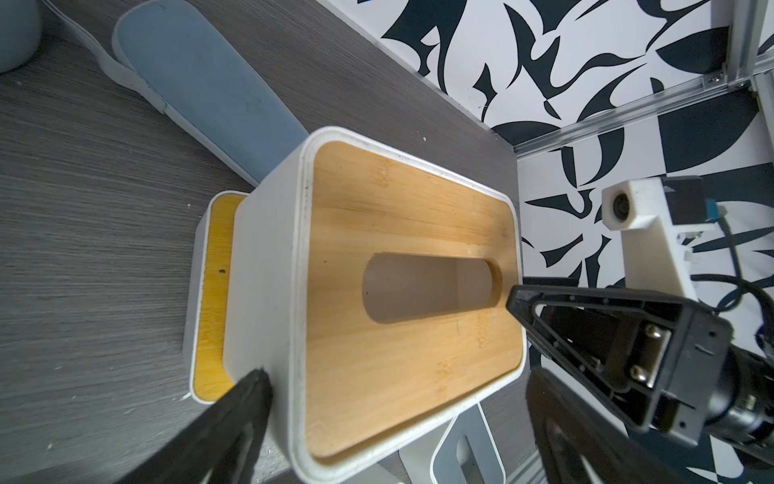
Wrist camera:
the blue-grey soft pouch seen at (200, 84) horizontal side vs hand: left
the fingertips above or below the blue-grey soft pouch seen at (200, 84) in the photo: below
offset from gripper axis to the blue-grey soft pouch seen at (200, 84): left 0.164 m, up 0.090 m
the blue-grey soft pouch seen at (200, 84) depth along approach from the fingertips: 0.195 m
